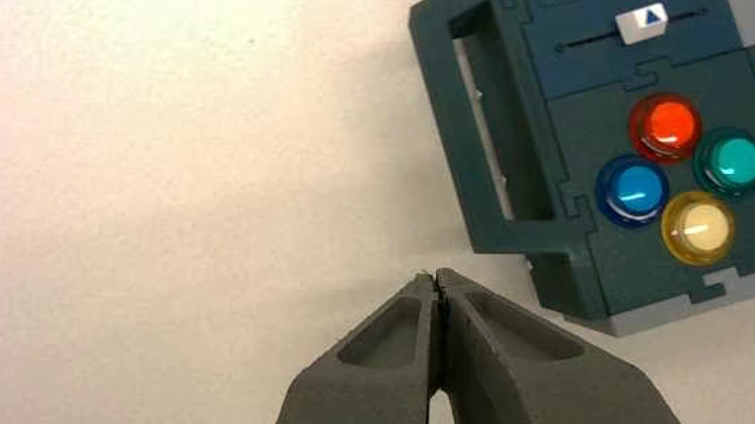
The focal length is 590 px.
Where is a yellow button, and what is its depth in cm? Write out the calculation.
Location: (695, 218)
Edges: (697, 192), (697, 265)
Span in the image = 265 - 192 = 73 px
Real span ~ 3.4 cm
Depth = focal length * real span / span in the image = 590 * 3.4 / 73 = 27.5 cm
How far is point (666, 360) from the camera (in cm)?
34.6
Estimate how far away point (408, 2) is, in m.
0.369
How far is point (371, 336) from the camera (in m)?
0.100
